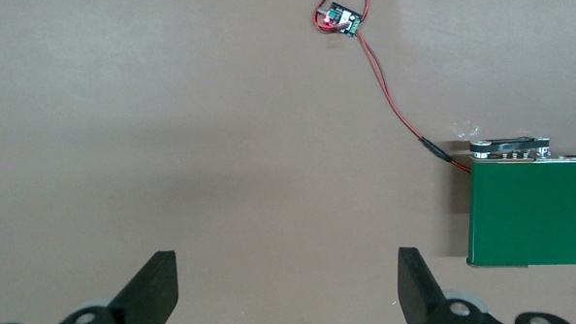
* **fingertips to the small circuit board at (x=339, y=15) along approach axis:** 16.0 inches
* **sideways offset of the small circuit board from fingertips:** right: 1.9 inches
* **gripper line to the small circuit board, vertical (wrist cam):** up: 6.9 inches
